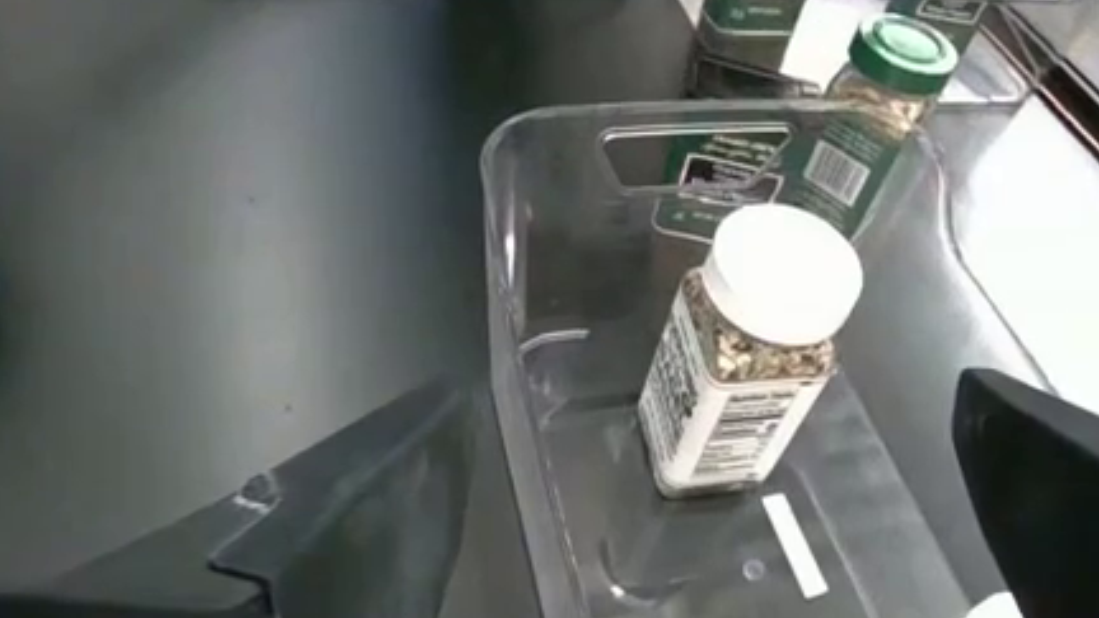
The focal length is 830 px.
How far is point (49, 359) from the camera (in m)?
0.291
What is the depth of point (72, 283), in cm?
31.4
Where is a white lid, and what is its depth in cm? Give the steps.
Position in the image: (782, 275)
Endpoints: (712, 240), (851, 309)
Apparent span = sqrt((851 - 712)^2 + (309 - 240)^2) = 155 px
Physical span: about 4.4 cm
Distance = focal length * physical span / apparent span = 830 * 4.4 / 155 = 23.6 cm
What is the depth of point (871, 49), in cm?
34.9
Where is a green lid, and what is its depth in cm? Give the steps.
Position in the image: (901, 52)
Endpoints: (857, 31), (948, 76)
Apparent span = sqrt((948 - 857)^2 + (76 - 31)^2) = 102 px
Physical span: about 4.3 cm
Distance = focal length * physical span / apparent span = 830 * 4.3 / 102 = 35.0 cm
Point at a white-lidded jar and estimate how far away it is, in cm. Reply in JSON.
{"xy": [744, 364], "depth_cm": 24.3}
